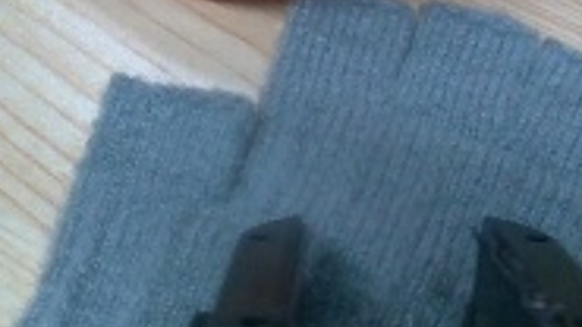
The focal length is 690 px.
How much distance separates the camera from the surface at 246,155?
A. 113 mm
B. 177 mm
A
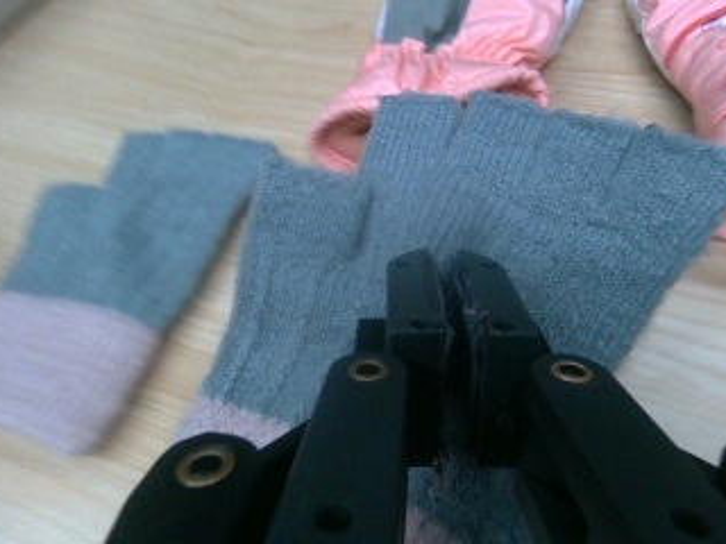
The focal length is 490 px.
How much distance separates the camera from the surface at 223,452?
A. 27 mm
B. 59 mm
B
